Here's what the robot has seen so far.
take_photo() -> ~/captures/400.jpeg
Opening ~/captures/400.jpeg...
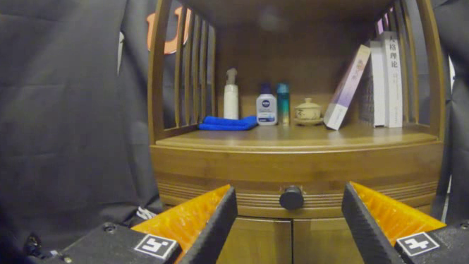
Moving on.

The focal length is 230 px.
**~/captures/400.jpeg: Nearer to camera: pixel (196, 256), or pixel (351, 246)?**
pixel (196, 256)

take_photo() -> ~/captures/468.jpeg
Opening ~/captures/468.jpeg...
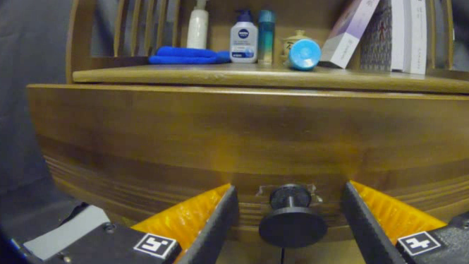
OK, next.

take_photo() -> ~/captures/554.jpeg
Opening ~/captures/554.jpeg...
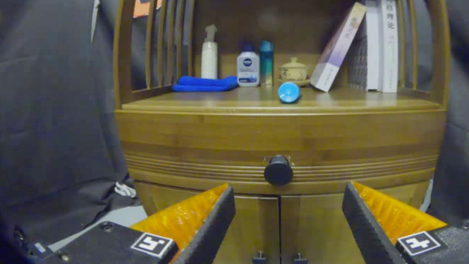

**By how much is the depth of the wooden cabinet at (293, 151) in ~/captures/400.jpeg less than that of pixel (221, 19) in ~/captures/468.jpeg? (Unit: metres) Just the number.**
0.128

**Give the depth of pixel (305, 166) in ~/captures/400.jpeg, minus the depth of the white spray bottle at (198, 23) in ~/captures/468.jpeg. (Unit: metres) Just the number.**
-0.102

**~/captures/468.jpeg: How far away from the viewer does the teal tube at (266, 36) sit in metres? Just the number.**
0.465

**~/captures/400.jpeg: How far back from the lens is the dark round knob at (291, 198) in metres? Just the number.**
0.332

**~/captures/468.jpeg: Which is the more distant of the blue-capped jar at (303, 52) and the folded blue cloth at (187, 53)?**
folded blue cloth

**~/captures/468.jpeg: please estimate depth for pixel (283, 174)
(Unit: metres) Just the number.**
0.147

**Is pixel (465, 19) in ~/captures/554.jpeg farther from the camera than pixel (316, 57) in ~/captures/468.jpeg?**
Yes.

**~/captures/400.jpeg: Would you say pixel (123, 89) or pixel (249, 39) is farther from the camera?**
pixel (123, 89)

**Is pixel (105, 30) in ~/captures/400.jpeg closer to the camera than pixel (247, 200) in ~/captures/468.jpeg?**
No.

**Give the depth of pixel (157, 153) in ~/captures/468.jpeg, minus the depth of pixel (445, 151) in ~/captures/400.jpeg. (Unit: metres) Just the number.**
-0.535

